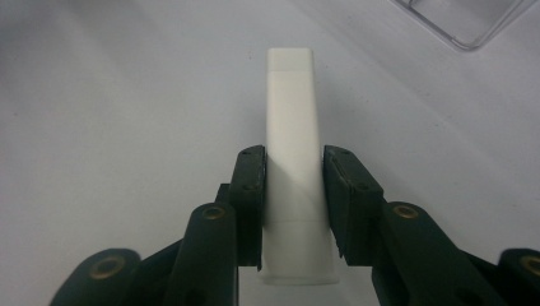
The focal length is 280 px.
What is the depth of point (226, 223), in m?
0.064
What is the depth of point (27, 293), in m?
0.160
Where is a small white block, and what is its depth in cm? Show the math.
Pixel: (292, 128)
Endpoints: (299, 49), (299, 284)
Span in the image = 284 - 49 = 235 px
True span: about 7.3 cm
Depth = focal length * true span / span in the image = 280 * 7.3 / 235 = 8.7 cm
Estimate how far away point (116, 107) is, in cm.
18.0
